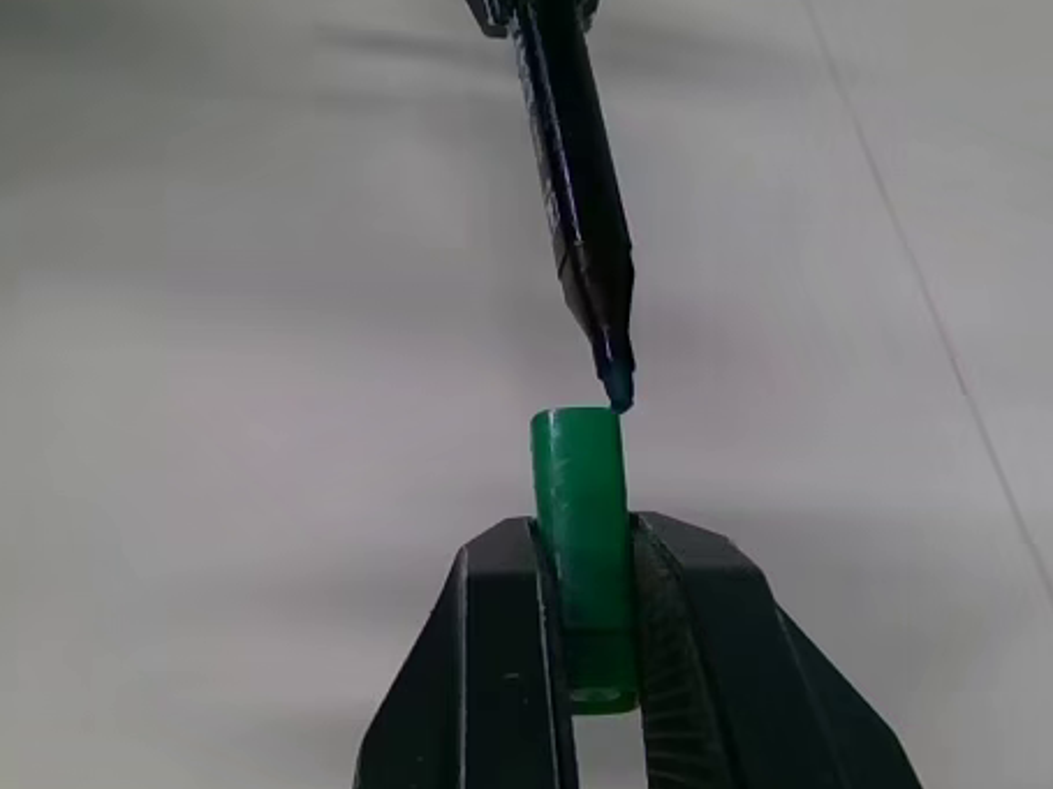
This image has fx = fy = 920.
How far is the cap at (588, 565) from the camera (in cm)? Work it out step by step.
Physical size ≈ 3.3 cm
Edge pixels: (572, 407), (604, 713)
Size in pixels = sqrt((604 - 572)^2 + (713 - 407)^2) = 308 px
Distance = focal length * physical size / size in pixels = 920 * 3.3 / 308 = 9.9 cm
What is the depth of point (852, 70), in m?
0.379
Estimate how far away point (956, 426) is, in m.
0.290
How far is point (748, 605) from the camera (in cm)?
7.3
